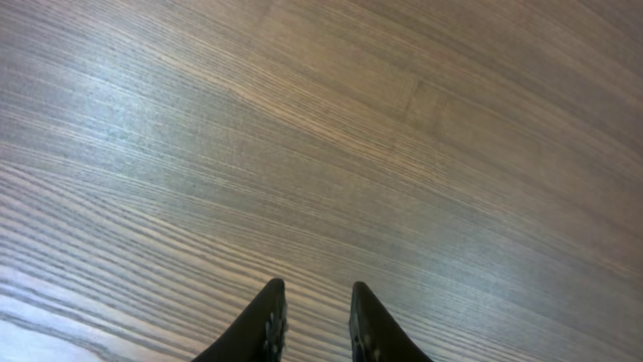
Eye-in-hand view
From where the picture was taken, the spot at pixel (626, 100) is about 0.405 metres away.
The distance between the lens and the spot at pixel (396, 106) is 0.329 metres.
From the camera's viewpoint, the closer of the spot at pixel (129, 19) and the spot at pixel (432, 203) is the spot at pixel (129, 19).
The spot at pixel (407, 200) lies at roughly 0.328 metres from the camera.
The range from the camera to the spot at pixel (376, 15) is 0.328 metres.
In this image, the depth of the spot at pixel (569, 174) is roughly 0.379 metres.
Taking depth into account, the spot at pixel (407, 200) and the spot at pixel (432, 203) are 0.029 metres apart.
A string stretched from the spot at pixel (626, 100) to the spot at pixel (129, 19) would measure 0.562 metres.
